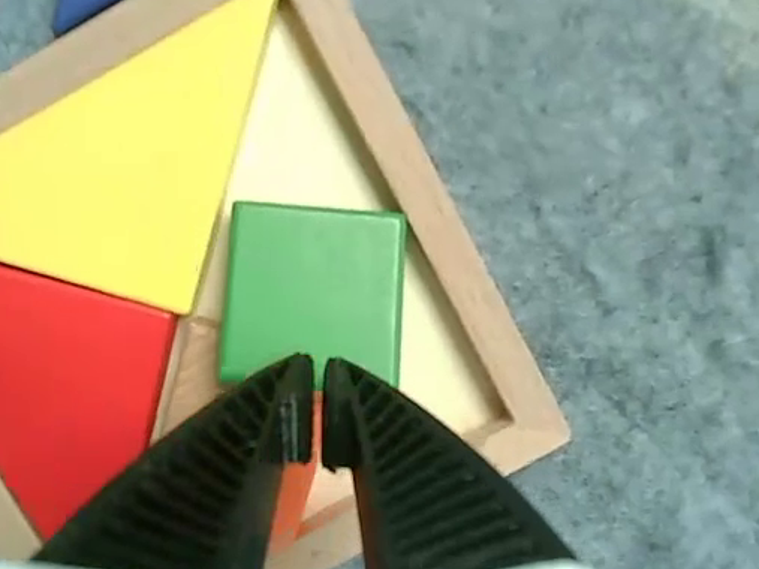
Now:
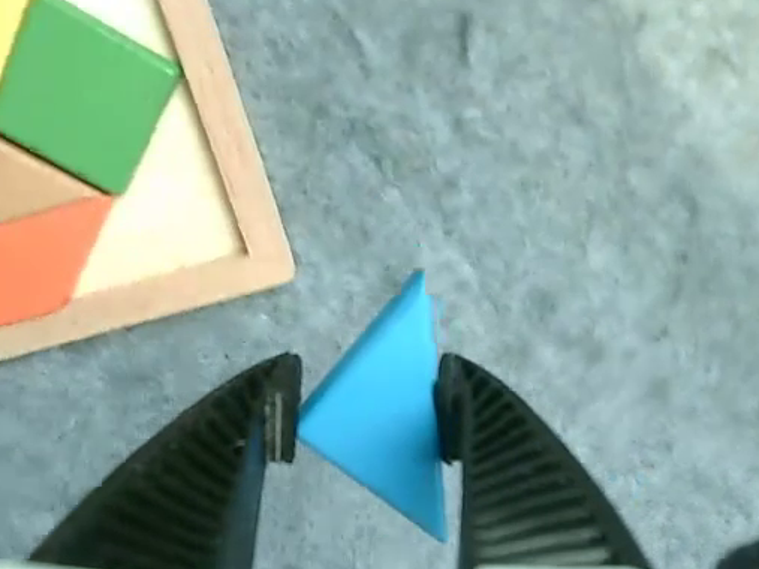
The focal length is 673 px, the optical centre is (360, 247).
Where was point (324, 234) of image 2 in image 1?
[566, 495]
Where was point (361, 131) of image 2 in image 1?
[600, 373]
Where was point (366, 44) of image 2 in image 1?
[600, 275]
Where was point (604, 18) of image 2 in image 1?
out of view
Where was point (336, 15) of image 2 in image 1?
[564, 249]
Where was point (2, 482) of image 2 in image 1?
out of view
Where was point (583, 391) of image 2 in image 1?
out of view
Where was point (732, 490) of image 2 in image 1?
out of view
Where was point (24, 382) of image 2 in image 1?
out of view
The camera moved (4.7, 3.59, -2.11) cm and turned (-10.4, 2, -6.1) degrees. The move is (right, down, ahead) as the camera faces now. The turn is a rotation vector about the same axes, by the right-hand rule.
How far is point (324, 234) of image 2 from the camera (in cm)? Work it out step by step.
Match in image 1: (566, 495)
Lens distortion: small
With the camera's turn undone = (566, 495) rotated by (10.4, -2, 6.1) degrees = (511, 380)
Parallax in x = 511 - 324 = 187 px
Pixels from centre = 511 - 360 = 151 px
Depth = (focal length * move right - pixels from centre * move ahead) / parallax = (673 * 4.7 - 151 * (-2.11)) / 187 = (3163.1 - (-318.61)) / 187 = 3481.71 / 187 = 18.6 cm
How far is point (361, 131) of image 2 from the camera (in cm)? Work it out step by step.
Match in image 1: (600, 373)
Lens distortion: small
With the camera's turn undone = (600, 373) rotated by (10.4, -2, 6.1) degrees = (561, 272)
Parallax in x = 561 - 361 = 200 px
Pixels from centre = 561 - 360 = 201 px
Depth = (focal length * move right - pixels from centre * move ahead) / parallax = (673 * 4.7 - 201 * (-2.11)) / 200 = (3163.1 - (-424.11)) / 200 = 3587.21 / 200 = 17.9 cm
